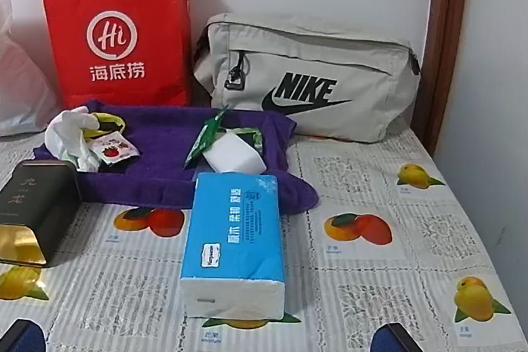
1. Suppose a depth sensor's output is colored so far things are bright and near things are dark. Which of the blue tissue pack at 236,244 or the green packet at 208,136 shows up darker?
The blue tissue pack.
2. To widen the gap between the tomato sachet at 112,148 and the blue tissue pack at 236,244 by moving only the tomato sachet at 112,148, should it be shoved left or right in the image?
Left.
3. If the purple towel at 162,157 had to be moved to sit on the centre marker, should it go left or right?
Right.
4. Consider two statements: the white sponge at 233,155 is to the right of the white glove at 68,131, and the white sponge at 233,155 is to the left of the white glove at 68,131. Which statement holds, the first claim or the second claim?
The first claim.
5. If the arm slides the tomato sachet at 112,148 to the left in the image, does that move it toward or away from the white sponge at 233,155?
Away from.
